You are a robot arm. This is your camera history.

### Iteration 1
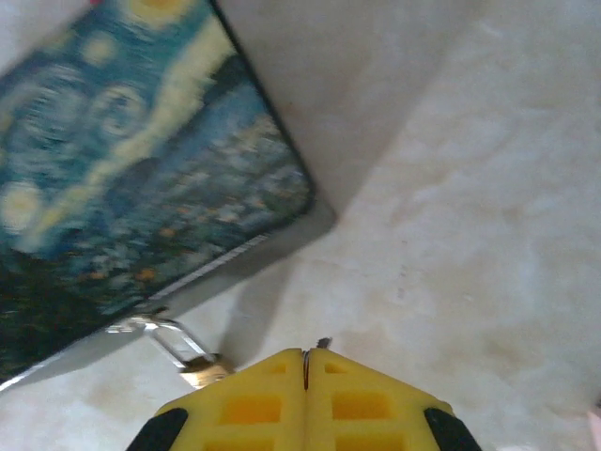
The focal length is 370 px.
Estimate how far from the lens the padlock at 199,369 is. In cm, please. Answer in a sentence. The z-distance from the camera to the padlock at 199,369 is 23.8 cm.

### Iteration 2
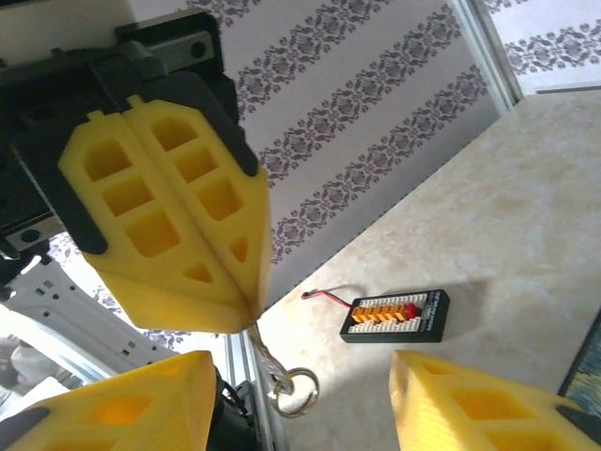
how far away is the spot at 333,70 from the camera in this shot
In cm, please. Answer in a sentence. In this image, the depth of the spot at 333,70 is roughly 69.8 cm.
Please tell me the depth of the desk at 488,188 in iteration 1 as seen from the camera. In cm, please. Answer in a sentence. In camera coordinates, the desk at 488,188 in iteration 1 has a depth of 23.2 cm.

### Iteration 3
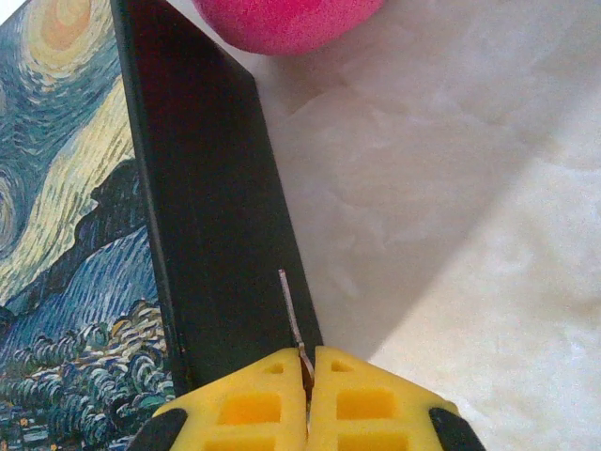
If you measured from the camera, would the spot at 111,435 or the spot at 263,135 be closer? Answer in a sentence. In this photo, of the spot at 111,435 and the spot at 263,135, the one closer to the camera is the spot at 111,435.
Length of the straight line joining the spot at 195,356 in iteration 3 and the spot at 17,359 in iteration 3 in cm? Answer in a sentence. The spot at 195,356 in iteration 3 and the spot at 17,359 in iteration 3 sit about 6.8 cm from each other.
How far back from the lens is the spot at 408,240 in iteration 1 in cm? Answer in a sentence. The z-distance from the camera to the spot at 408,240 in iteration 1 is 24.1 cm.
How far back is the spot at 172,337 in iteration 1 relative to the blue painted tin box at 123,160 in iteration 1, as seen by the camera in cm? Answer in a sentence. With the blue painted tin box at 123,160 in iteration 1 set to zero depth, the spot at 172,337 in iteration 1 sits at 7.5 cm.
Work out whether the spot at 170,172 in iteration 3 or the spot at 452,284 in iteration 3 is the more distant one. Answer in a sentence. Of the spot at 170,172 in iteration 3 and the spot at 452,284 in iteration 3, the one sitting further away is the spot at 452,284 in iteration 3.
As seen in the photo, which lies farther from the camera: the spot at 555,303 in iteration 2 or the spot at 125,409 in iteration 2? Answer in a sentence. Checking the spot at 555,303 in iteration 2 against the spot at 125,409 in iteration 2, the farther from the camera turns out to be the spot at 555,303 in iteration 2.
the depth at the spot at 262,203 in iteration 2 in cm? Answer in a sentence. The spot at 262,203 in iteration 2 is at a depth of 10.0 cm.
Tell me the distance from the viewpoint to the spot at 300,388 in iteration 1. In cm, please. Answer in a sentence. The spot at 300,388 in iteration 1 appears at a camera distance of 7.1 cm.
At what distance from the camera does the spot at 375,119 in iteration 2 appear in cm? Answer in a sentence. The depth of the spot at 375,119 in iteration 2 is 74.4 cm.
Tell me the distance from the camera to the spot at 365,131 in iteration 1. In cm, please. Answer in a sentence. In camera coordinates, the spot at 365,131 in iteration 1 has a depth of 25.6 cm.
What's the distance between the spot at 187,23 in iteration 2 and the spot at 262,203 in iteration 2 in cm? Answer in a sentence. In the real scene, the spot at 187,23 in iteration 2 and the spot at 262,203 in iteration 2 are separated by 7.9 cm, point to point.
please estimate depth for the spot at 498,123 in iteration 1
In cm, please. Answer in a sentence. Measured from the camera, the spot at 498,123 in iteration 1 is 23.5 cm away.
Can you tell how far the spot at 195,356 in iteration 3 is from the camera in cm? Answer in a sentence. From where the picture was taken, the spot at 195,356 in iteration 3 is about 9.0 cm away.
